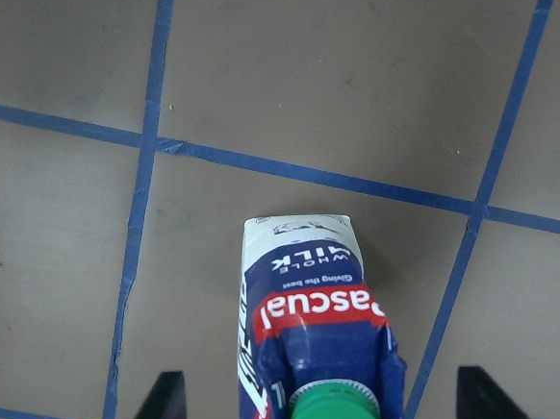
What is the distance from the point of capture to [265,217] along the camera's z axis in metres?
0.31

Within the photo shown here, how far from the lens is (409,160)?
0.31m

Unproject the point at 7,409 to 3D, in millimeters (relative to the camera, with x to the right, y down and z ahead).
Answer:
(-218, 160, 355)

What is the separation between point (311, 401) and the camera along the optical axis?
140mm

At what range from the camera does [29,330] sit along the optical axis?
33.7 cm

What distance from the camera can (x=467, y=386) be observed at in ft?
0.44

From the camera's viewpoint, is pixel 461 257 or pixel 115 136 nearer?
pixel 115 136

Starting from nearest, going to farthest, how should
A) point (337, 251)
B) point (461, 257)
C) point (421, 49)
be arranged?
point (337, 251), point (421, 49), point (461, 257)

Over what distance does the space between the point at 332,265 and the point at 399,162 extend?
0.519ft

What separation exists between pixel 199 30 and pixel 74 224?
159 mm

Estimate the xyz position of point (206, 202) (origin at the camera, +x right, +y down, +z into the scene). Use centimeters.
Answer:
(-5.2, -0.5, 31.5)

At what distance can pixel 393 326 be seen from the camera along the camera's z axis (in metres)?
0.34

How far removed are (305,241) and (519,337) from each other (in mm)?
238

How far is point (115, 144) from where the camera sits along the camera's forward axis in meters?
0.30

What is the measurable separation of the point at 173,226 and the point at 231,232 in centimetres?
4.1

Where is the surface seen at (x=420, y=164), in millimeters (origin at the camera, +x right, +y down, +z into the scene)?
(98, -31, 310)

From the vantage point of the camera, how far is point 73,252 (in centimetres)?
32.2

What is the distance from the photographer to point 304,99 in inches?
11.74

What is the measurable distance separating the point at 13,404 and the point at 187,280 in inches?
7.01

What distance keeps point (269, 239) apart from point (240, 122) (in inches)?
4.06

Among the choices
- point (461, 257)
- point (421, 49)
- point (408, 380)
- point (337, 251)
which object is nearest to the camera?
point (337, 251)

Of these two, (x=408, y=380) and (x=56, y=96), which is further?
(x=408, y=380)

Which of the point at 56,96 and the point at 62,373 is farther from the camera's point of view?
the point at 62,373
